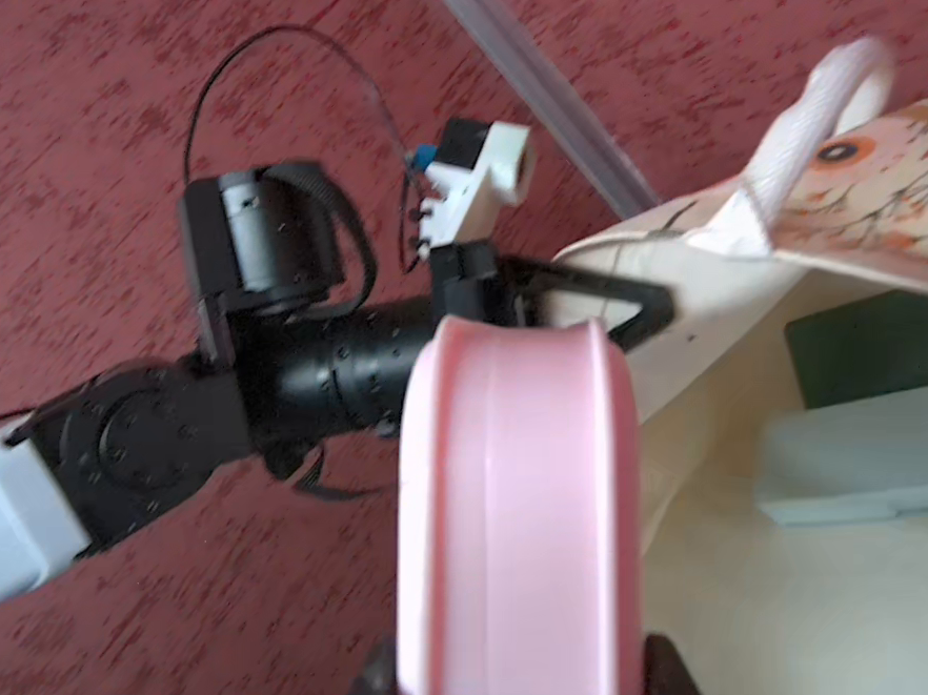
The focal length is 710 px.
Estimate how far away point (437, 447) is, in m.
0.081
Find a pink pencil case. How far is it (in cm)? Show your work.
Pixel: (515, 544)
Edges: (397, 625), (640, 625)
Size in pixels = 640 − 397 = 243 px
Actual size ≈ 2.7 cm
Depth = focal length × actual size / size in pixels = 710 × 2.7 / 243 = 7.9 cm
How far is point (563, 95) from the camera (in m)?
0.828
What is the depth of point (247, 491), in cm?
65.0
